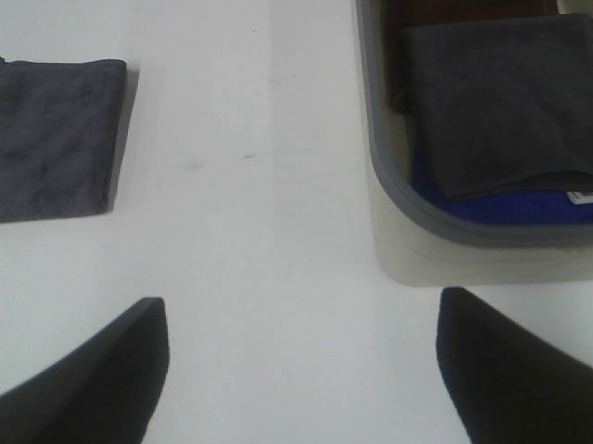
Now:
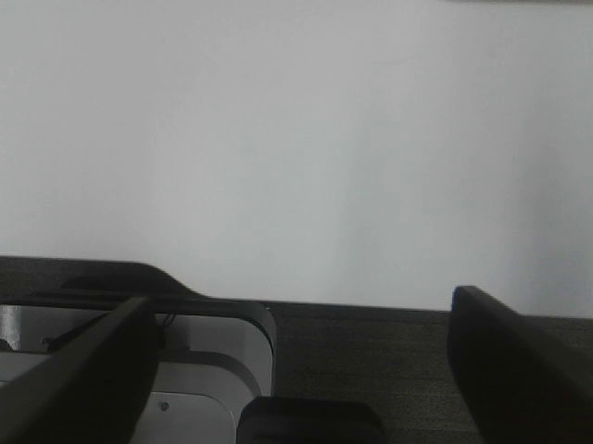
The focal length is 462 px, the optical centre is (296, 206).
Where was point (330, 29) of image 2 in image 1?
[320, 321]
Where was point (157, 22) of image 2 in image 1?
[174, 324]
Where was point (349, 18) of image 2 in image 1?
[336, 310]
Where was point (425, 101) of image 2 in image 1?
[412, 382]
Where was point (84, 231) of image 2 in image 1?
out of view
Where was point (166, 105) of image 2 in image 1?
[177, 400]
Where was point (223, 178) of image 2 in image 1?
out of view
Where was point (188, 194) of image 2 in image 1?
out of view
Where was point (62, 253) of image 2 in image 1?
out of view
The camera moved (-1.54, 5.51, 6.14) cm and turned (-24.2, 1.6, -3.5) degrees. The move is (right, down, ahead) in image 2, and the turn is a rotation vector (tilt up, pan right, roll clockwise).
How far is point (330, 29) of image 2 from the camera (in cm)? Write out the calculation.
In image 1: (320, 321)
Lens distortion: small
Without the rotation = (320, 321) rotated by (24.2, -1.6, 3.5) degrees = (306, 124)
Disparity in y = 124 − 29 = 95 px
Pixels from centre = 124 − 206 = -82 px
Depth = (focal length × move down − pixels from centre × move ahead) / disparity = (462 × 5.51 − (-82) × 6.14) / 95 = (2545.62 − (-503.48)) / 95 = 3049.1 / 95 = 32.1 cm
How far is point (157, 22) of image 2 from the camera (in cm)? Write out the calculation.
In image 1: (174, 324)
Lens distortion: small
Without the rotation = (174, 324) rotated by (24.2, -1.6, 3.5) degrees = (161, 118)
Disparity in y = 118 − 22 = 96 px
Pixels from centre = 118 − 206 = -88 px
Depth = (focal length × move down − pixels from centre × move ahead) / disparity = (462 × 5.51 − (-88) × 6.14) / 96 = (2545.62 − (-540.32)) / 96 = 3085.94 / 96 = 32.1 cm
